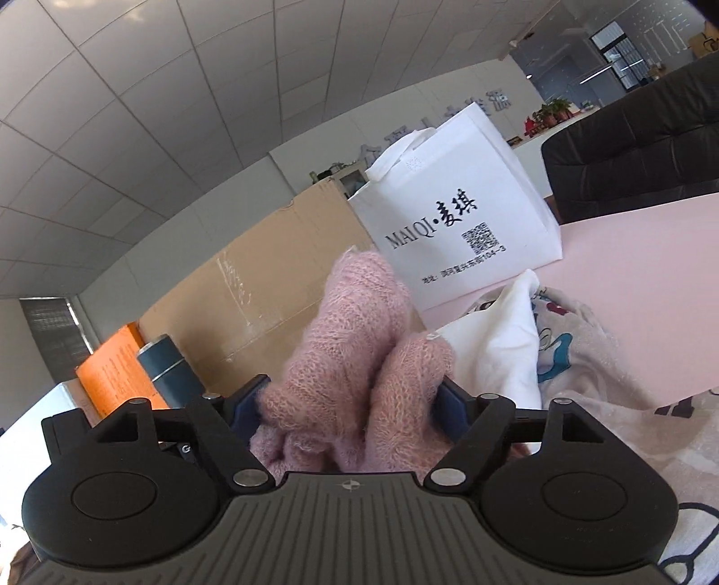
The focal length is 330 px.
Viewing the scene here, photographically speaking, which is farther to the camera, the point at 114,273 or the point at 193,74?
the point at 114,273

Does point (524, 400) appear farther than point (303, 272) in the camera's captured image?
No

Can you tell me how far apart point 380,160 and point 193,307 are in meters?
0.355

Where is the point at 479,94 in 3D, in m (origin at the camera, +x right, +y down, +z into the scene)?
(2.003, -3.120, 4.127)

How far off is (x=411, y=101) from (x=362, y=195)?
14.610ft

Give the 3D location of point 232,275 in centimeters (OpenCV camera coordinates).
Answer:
(-16.7, -3.6, 46.8)

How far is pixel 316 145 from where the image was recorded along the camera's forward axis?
3.924m

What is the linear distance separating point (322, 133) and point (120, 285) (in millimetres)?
3316

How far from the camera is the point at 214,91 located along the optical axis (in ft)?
7.041

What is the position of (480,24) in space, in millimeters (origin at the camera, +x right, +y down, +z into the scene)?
(1654, -3411, 2869)

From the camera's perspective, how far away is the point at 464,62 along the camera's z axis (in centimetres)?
387.3

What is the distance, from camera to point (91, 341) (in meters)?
3.476

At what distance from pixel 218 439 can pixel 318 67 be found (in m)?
3.411

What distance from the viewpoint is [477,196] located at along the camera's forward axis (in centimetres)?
42.8

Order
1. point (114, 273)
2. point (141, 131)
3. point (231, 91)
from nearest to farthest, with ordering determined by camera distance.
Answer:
point (141, 131)
point (231, 91)
point (114, 273)

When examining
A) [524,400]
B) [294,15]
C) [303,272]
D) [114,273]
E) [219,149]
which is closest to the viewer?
[524,400]

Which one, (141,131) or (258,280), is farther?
(141,131)

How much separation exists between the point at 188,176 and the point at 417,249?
3473mm

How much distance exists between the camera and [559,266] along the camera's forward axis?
0.409 metres

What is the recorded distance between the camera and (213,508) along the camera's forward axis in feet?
0.151

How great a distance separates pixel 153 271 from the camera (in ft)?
12.355

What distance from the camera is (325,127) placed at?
391.9 cm

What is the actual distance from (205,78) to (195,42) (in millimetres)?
434
